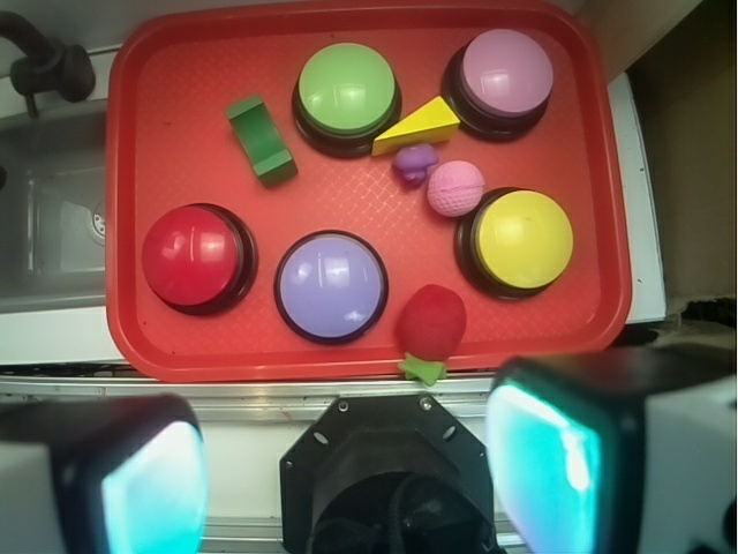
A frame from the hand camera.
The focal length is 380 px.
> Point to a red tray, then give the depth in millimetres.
(174, 139), 309 millimeters
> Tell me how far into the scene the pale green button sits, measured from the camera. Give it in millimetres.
About 275 millimeters from the camera.
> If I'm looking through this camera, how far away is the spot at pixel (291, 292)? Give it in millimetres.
269 millimeters.
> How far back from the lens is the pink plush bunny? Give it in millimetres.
I can't tell, because I don't see any pink plush bunny.
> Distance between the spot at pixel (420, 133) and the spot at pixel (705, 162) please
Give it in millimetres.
234 millimeters or so.
